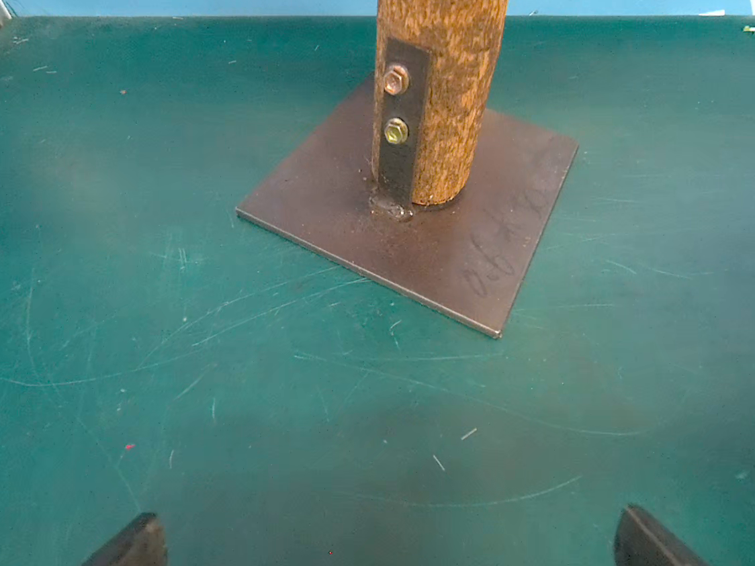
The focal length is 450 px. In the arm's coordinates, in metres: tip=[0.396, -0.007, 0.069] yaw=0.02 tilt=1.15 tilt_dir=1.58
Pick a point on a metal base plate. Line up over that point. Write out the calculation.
Metal base plate: at (408, 237)
Where the gripper would land: (385, 559)
Offset right in the picture ≈ 0.011 m
Offset up in the picture ≈ 0.124 m
Picture right, in the arm's axes = (cos(yaw), sin(yaw)) = (cos(0.02), sin(0.02)) = (1.000, 0.020)
Picture up, in the arm's axes = (-sin(yaw), cos(yaw)) = (-0.020, 1.000)
Move = offset right · picture right + offset up · picture up = 0.011 · (1.000, 0.020) + 0.124 · (-0.020, 1.000) = (0.009, 0.124) m
Target = tip + move = (0.396, -0.007) + (0.009, 0.124) = (0.405, 0.117) m
Distance to move = √(0.009² + 0.124²) = 0.124 m
Lined up to begin with (within 0.02 m)? 0.124 ≥ 0.02, so no
